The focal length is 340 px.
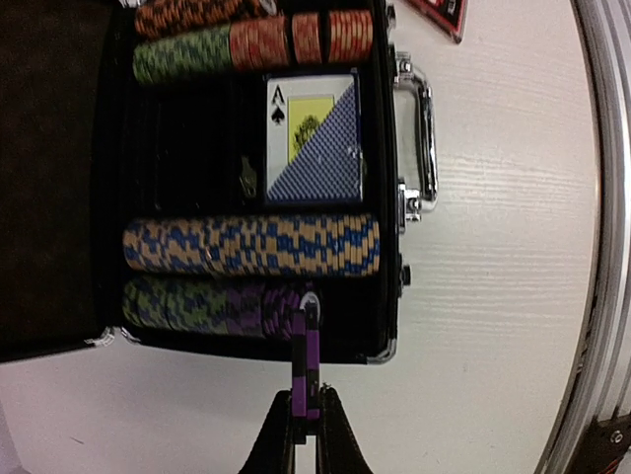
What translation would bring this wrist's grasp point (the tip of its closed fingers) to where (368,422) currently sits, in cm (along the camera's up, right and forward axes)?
(-10.3, 5.1, 15.0)

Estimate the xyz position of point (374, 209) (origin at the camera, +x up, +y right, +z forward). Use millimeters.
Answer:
(13, 42, 203)

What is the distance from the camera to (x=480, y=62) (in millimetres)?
221

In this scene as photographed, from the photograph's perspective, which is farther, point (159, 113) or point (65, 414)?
point (65, 414)

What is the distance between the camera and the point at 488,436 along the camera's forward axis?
0.750 ft

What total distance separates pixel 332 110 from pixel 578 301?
25.3 cm

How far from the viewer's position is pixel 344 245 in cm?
19.4

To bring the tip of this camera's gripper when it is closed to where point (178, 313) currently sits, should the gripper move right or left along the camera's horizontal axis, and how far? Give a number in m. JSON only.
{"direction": "left", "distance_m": 0.085}

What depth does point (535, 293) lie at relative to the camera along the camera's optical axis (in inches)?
8.70

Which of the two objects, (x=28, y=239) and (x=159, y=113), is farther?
(x=159, y=113)

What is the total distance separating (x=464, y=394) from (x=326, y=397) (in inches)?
8.30

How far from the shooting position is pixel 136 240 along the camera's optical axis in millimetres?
214

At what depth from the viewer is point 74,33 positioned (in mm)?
199

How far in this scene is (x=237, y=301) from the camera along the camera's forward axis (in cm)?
20.7

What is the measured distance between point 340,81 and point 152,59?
0.140 m

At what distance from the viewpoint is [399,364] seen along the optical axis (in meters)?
0.238

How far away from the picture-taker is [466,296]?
0.753ft

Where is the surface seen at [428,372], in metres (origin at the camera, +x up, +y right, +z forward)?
(-0.110, 0.096, 0.235)

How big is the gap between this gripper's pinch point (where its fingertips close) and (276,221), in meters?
0.130

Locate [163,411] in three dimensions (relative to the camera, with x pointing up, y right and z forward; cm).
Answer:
(-17.1, -13.6, 27.0)

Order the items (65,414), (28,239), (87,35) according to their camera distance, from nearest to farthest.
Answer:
(28,239), (87,35), (65,414)

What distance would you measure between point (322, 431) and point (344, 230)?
5.38 inches

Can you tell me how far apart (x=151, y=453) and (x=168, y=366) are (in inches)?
4.76

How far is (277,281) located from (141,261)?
98mm

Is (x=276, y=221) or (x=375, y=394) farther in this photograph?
(x=375, y=394)

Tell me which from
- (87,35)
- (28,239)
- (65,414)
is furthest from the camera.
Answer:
(65,414)

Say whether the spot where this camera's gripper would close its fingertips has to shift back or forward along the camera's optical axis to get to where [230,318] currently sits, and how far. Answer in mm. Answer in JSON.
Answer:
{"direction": "forward", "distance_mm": 113}
